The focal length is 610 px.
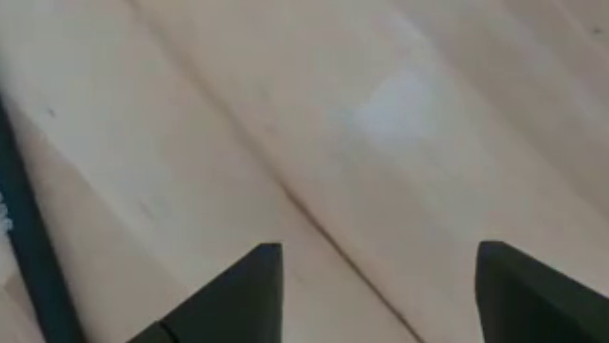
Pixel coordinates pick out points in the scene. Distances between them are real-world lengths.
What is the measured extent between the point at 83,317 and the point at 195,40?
8.4 centimetres

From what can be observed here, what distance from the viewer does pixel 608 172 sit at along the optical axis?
13.4 centimetres

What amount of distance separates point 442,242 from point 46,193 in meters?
0.108

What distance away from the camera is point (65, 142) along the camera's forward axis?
0.554 feet

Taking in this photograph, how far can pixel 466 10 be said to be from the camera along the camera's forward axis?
13.8 centimetres

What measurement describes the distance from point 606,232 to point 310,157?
7.1 centimetres

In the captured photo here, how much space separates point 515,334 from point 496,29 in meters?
0.075

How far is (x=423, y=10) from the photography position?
5.51 inches

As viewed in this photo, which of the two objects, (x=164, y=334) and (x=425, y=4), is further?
(x=425, y=4)

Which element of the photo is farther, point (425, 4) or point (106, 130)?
point (106, 130)

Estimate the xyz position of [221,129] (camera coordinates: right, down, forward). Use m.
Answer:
(-0.021, -0.011, 0.157)

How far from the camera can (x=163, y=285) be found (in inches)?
6.57

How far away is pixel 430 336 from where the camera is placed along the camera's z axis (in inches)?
5.89

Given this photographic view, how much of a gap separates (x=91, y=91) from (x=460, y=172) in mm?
97

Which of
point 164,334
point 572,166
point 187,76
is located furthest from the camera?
point 187,76

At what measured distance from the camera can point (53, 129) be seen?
169 millimetres

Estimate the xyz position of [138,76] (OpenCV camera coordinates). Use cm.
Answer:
(-4.2, -2.4, 16.1)

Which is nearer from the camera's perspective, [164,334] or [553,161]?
[164,334]

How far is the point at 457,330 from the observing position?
14.8 cm

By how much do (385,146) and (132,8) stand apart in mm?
73

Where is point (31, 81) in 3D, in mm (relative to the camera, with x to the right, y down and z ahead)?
(-73, -24, 169)

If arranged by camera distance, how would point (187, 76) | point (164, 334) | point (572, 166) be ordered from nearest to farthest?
point (164, 334), point (572, 166), point (187, 76)

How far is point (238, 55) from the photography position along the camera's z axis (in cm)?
15.3
